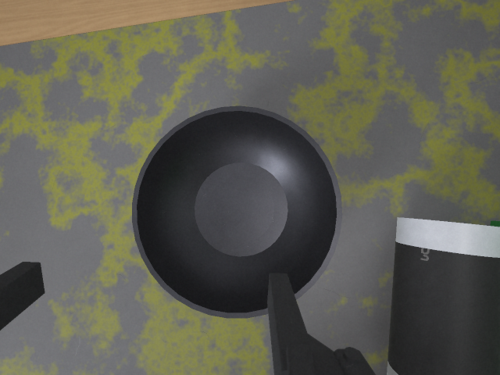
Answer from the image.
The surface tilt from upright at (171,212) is 46 deg.
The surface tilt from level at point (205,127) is 68 deg.
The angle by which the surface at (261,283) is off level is 53 deg.
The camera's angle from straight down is 6 deg.
